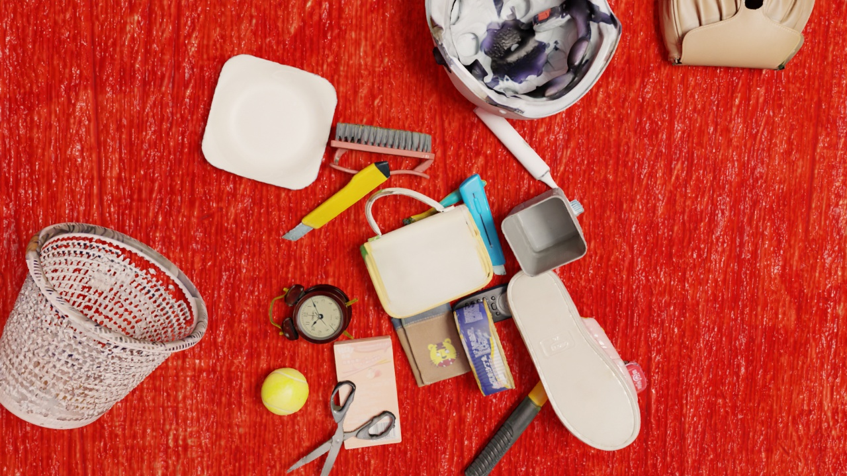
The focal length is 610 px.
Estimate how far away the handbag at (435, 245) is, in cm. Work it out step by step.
Edges: (386, 188), (434, 308)
Real size across the line of sight: about 18.1 cm
Size in the image = sqrt((434 - 386)^2 + (308 - 188)^2) = 129 px
Distance from the camera = focal length * real size / size in the image = 610 * 18.1 / 129 = 85.6 cm
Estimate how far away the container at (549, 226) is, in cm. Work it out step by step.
Edges: (527, 200), (559, 266)
Real size across the line of sight: about 10.2 cm
Size in the image = sqrt((559 - 527)^2 + (266 - 200)^2) = 73 px
Distance from the camera = focal length * real size / size in the image = 610 * 10.2 / 73 = 85.2 cm
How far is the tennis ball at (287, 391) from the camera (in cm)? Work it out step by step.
Edges: (260, 391), (309, 391)
Real size across the line of sight: about 6.8 cm
Size in the image = 309 - 260 = 49 px
Distance from the camera = focal length * real size / size in the image = 610 * 6.8 / 49 = 84.7 cm
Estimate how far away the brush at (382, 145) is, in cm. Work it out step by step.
Edges: (330, 146), (434, 158)
Real size across the line of sight: about 14.7 cm
Size in the image = sqrt((434 - 330)^2 + (158 - 146)^2) = 105 px
Distance from the camera = focal length * real size / size in the image = 610 * 14.7 / 105 = 85.4 cm
